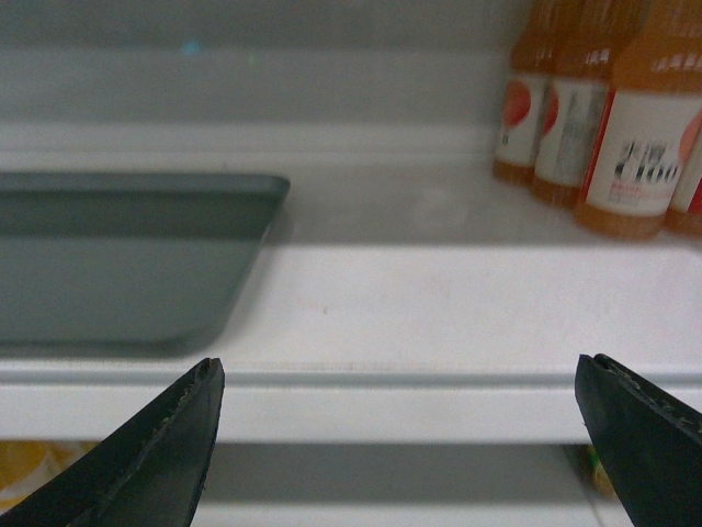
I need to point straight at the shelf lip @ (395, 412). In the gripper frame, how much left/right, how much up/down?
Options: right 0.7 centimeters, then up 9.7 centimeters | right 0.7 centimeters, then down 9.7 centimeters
right 0.7 centimeters, then down 9.7 centimeters

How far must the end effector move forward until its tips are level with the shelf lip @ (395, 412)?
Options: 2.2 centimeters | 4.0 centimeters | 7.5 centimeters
7.5 centimeters

